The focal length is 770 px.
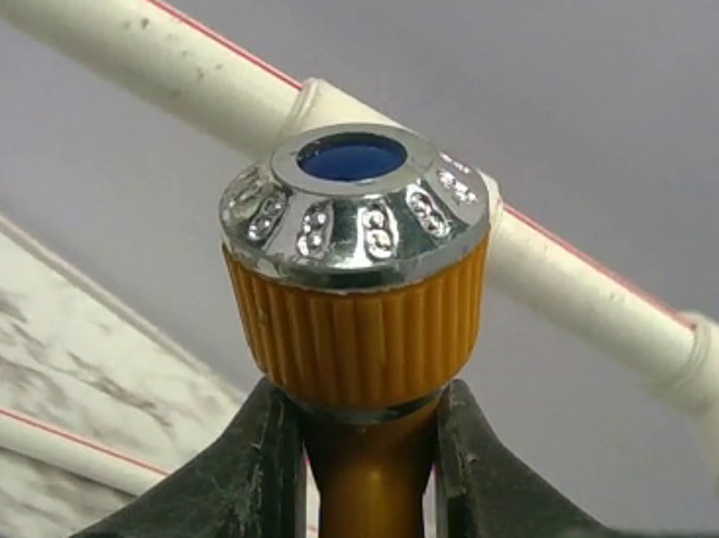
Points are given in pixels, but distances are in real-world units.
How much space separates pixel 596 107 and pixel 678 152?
66mm

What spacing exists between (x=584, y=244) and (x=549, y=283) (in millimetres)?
367

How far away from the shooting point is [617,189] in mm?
552

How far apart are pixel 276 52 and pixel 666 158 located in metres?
0.295

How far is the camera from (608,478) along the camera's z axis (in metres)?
0.648

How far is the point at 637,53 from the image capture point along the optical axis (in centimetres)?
51.3

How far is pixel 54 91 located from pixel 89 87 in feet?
0.112

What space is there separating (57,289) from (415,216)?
0.635m

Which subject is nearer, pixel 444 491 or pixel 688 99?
pixel 444 491

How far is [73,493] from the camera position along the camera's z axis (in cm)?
53.4

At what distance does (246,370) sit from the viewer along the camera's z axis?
0.700 m

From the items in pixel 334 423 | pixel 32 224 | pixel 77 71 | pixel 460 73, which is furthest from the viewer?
pixel 32 224

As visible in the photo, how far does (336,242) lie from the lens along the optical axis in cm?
9.6

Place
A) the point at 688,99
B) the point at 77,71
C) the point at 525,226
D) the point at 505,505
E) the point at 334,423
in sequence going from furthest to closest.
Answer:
1. the point at 77,71
2. the point at 688,99
3. the point at 525,226
4. the point at 334,423
5. the point at 505,505

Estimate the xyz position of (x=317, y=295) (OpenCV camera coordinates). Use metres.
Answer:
(-0.005, 0.003, 0.096)

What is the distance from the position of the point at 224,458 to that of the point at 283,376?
0.014 m

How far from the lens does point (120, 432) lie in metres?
0.596

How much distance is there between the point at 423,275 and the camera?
97 mm

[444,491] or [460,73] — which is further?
[460,73]

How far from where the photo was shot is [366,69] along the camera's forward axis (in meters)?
0.570

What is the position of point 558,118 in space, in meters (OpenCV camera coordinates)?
(0.142, -0.107, 0.544)

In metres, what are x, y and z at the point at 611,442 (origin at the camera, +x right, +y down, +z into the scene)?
(0.214, 0.147, 0.634)

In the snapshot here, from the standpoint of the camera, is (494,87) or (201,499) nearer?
(201,499)
